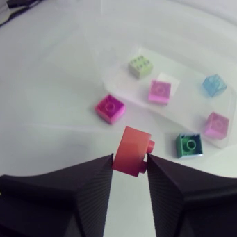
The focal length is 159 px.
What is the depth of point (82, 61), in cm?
29.4
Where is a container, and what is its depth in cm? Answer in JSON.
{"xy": [232, 104], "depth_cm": 25.5}
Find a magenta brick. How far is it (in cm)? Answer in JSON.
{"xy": [109, 108], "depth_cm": 23.0}
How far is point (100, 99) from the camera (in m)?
0.254
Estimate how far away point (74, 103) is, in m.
0.251
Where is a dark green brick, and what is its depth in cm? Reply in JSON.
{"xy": [189, 144], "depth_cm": 20.6}
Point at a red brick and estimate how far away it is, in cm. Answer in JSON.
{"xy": [133, 151], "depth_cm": 11.1}
